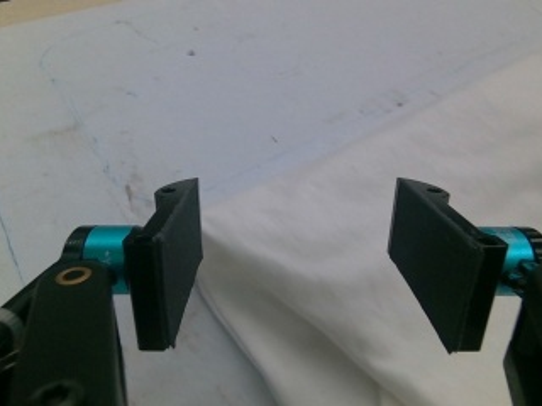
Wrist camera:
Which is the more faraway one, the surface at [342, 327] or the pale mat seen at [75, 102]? the pale mat seen at [75, 102]
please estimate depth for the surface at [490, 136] ~235 mm
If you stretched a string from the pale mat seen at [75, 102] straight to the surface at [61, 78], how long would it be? ~27 mm
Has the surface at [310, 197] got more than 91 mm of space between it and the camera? yep
